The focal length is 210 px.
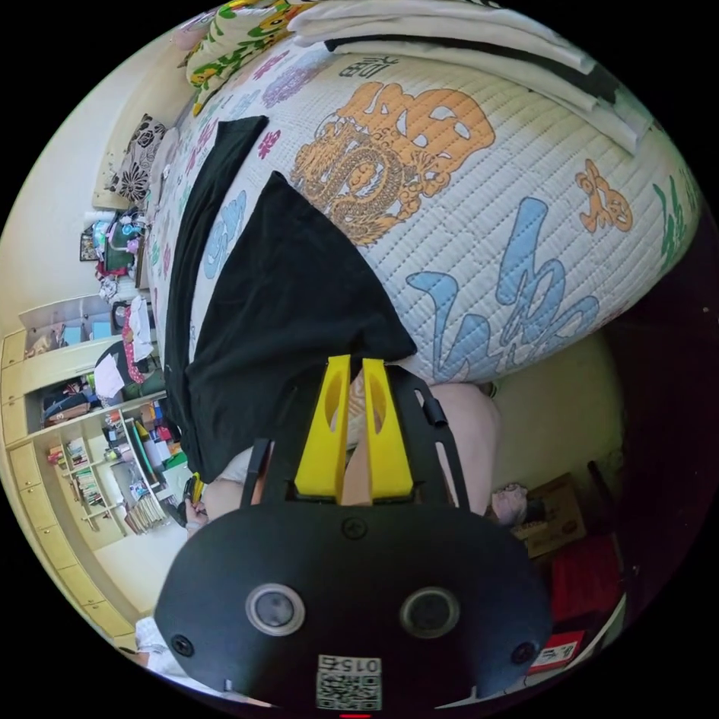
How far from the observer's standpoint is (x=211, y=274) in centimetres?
32.8

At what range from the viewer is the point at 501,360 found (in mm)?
162

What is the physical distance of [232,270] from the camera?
0.253 m

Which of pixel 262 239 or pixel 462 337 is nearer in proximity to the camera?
pixel 462 337

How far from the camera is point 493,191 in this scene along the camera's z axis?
109 millimetres

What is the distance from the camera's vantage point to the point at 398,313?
170mm

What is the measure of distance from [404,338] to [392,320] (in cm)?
1.8

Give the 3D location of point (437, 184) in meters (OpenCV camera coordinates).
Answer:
(0.060, -0.137, 0.128)

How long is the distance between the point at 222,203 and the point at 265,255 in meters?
0.223

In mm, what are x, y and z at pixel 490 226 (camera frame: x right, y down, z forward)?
(94, -95, 119)

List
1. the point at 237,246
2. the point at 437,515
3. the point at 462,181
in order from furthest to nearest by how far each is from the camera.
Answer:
the point at 237,246 → the point at 462,181 → the point at 437,515

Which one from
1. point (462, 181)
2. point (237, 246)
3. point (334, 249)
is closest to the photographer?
point (462, 181)

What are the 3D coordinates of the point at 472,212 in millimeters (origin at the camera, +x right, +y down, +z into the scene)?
(82, -107, 122)

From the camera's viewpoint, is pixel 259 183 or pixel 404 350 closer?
pixel 404 350

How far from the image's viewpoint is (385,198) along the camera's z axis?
0.151m

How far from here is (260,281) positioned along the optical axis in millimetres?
239

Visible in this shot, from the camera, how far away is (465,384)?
18.2 cm

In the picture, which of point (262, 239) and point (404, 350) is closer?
point (404, 350)

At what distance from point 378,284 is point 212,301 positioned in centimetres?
27.6

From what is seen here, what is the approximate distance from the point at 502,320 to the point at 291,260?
0.211 meters

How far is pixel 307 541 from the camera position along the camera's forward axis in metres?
0.040

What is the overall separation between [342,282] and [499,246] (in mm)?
132

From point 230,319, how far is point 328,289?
0.194 metres
